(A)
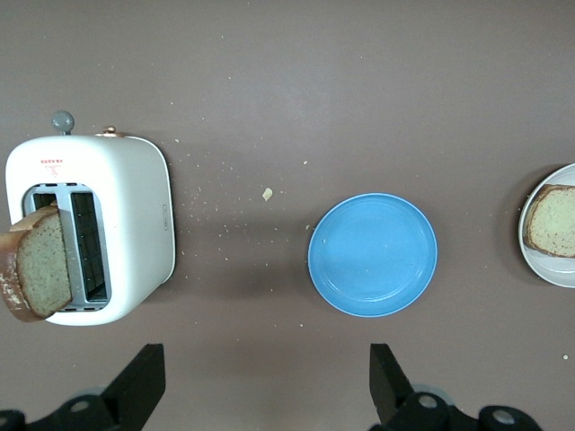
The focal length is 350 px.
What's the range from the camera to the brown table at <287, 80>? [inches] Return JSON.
{"answer_in": 20.0}
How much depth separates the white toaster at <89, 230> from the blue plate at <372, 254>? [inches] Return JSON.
{"answer_in": 5.5}
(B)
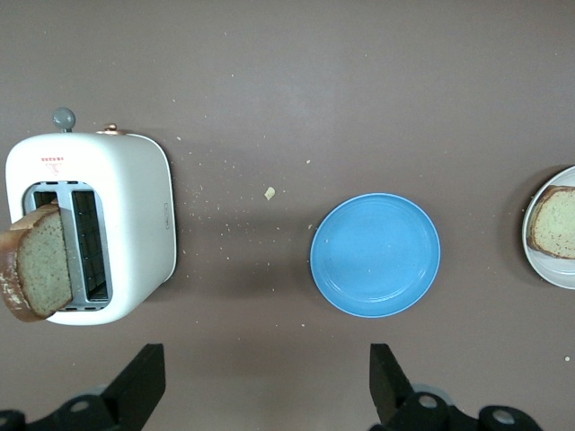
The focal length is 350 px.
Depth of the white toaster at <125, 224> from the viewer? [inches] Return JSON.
{"answer_in": 15.3}
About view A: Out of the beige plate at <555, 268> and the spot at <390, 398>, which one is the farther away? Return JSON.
{"answer": "beige plate at <555, 268>"}
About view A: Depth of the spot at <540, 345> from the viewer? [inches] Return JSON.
{"answer_in": 23.1}
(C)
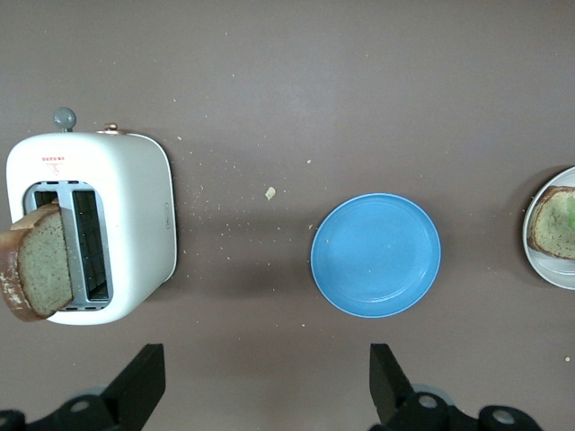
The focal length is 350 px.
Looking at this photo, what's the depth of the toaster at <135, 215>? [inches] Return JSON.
{"answer_in": 15.8}
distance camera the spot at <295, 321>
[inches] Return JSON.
{"answer_in": 22.8}
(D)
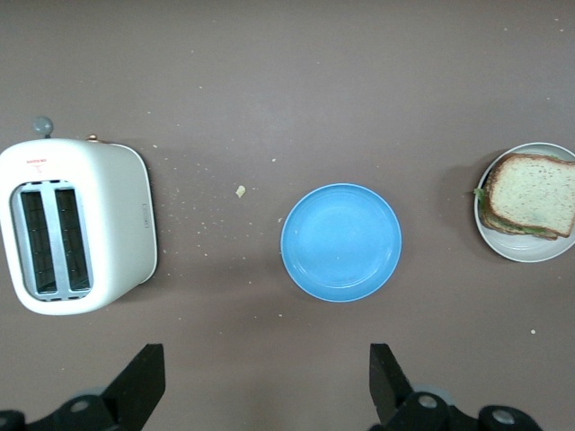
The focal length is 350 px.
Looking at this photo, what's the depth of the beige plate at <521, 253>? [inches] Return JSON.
{"answer_in": 23.3}
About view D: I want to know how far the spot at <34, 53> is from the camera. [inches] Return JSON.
{"answer_in": 21.7}
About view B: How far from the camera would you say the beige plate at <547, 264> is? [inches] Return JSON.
{"answer_in": 21.5}
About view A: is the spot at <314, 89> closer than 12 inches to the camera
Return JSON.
{"answer": false}
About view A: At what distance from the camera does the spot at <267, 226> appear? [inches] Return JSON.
{"answer_in": 21.7}
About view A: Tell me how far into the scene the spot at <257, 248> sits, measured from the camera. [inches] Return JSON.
{"answer_in": 21.9}
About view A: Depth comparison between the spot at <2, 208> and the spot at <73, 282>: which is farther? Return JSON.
{"answer": "spot at <2, 208>"}
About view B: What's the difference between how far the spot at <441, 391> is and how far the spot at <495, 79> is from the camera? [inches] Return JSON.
{"answer_in": 3.9}
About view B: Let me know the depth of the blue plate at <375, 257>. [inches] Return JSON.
{"answer_in": 21.7}
